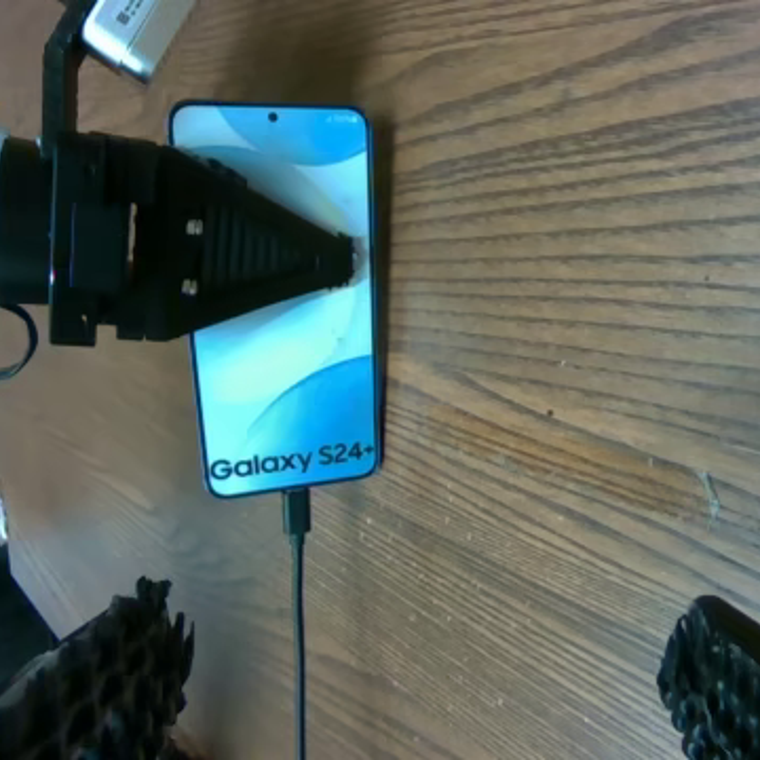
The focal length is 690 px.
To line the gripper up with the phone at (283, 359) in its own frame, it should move 6.6 centimeters left and 3.9 centimeters down.
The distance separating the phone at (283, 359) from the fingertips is 20.1 centimeters.
